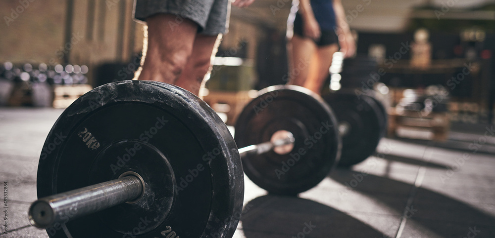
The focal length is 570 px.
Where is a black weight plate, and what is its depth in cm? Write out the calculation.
Position in the image: (304, 133)
Endpoints: (278, 85), (299, 192)
Size in pixels = sqrt((299 - 278)^2 + (192 - 85)^2) = 109 px
Actual size ≈ 45.9 cm
Depth = focal length * actual size / size in pixels = 570 * 45.9 / 109 = 240.0 cm
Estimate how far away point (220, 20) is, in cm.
197.2
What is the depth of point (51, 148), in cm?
150.4
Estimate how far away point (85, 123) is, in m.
1.517
